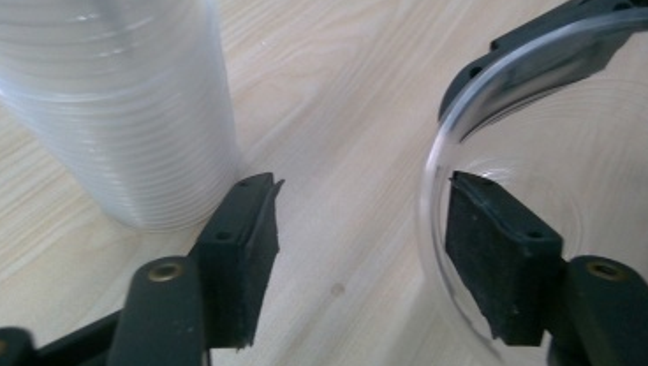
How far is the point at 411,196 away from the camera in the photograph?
8.01 inches

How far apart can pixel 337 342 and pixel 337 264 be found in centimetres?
3.4

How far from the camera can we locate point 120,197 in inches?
6.01

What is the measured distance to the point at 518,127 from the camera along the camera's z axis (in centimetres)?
23.4

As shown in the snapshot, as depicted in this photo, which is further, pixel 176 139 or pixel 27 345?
pixel 176 139

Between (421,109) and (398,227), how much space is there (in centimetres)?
8.1

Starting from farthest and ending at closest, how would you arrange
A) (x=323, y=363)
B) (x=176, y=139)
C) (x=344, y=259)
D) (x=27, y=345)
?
(x=344, y=259), (x=323, y=363), (x=176, y=139), (x=27, y=345)

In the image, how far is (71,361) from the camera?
0.063 m

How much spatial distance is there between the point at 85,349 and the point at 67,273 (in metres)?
0.124

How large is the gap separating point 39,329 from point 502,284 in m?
0.173

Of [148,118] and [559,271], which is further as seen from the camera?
[148,118]

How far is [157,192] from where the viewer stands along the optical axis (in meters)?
0.151

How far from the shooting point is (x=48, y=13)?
8.4cm

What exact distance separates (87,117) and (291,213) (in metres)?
0.104

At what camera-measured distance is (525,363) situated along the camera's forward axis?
16.7cm

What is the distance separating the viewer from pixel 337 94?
0.232m

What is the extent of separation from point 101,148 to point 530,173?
0.704 feet

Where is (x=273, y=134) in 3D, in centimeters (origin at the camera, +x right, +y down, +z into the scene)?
(-2.8, -2.7, 21.2)

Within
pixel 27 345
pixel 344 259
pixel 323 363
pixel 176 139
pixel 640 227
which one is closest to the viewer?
pixel 27 345

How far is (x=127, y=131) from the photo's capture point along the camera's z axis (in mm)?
117

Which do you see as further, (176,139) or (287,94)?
(287,94)

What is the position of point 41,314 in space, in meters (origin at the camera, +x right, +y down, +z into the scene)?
(-0.116, 0.054, 0.157)

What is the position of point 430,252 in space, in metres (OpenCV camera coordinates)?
(0.052, 0.034, 0.185)
